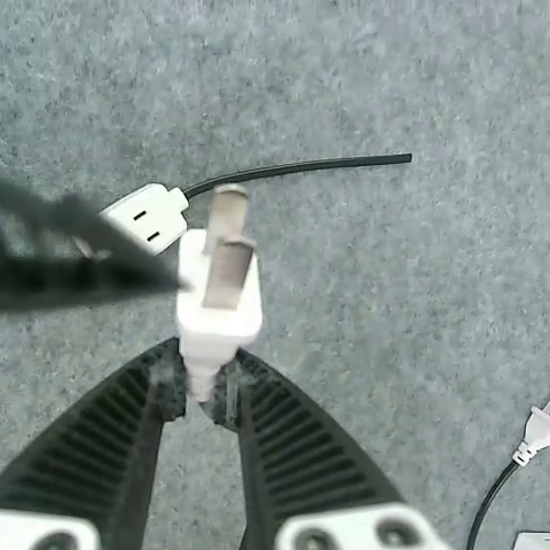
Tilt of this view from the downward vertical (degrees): 21
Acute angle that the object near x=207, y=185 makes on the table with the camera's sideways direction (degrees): 8
